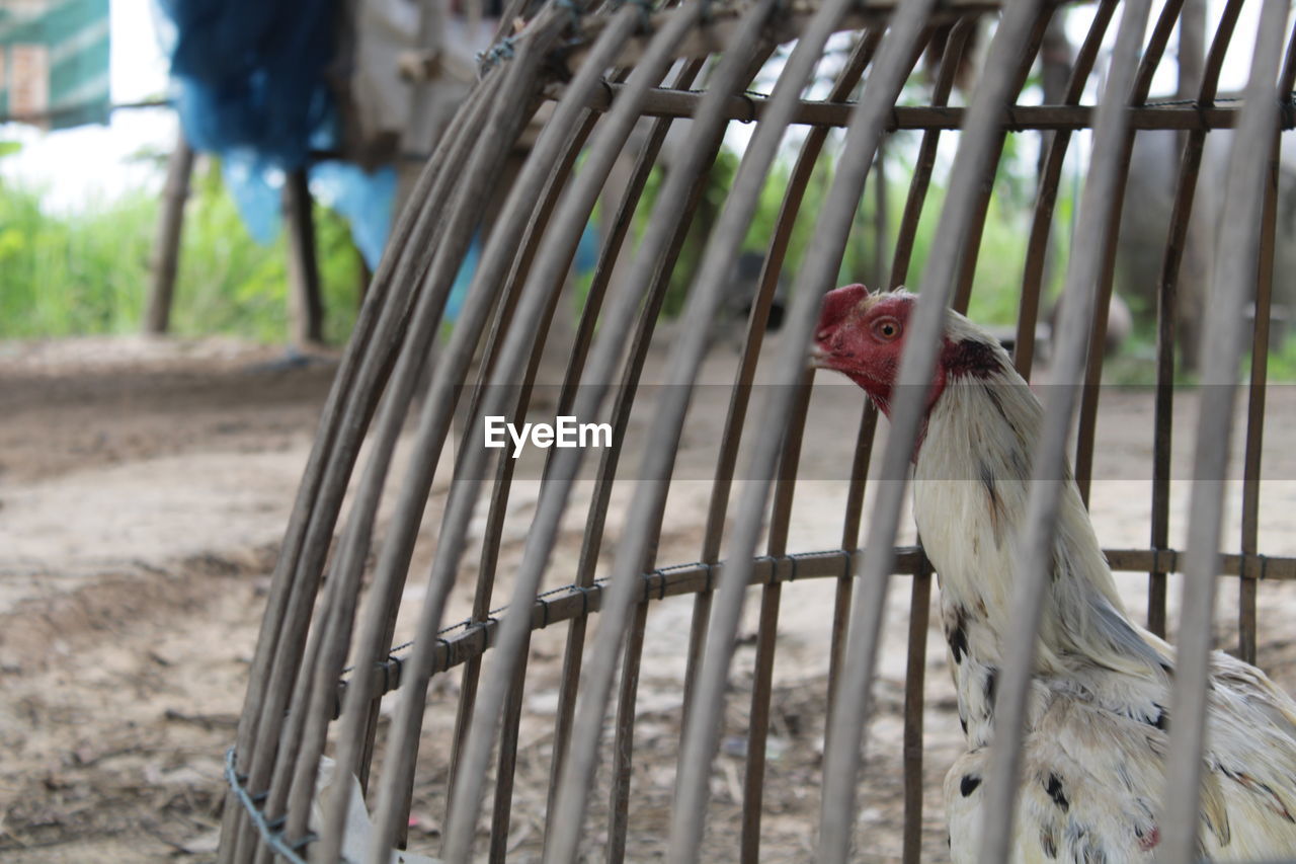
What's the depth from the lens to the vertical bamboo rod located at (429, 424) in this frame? 1.11 m from the camera.
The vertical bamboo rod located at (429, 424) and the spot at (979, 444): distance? Close to 0.48 m.
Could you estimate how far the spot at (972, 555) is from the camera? Roughly 1.38 m.
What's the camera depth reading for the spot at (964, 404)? Roughly 1.39 m.
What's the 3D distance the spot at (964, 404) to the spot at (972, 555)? Roughly 0.12 m.
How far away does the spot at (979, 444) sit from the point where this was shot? About 1.38 m.
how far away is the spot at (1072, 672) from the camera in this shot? 1.36 m.
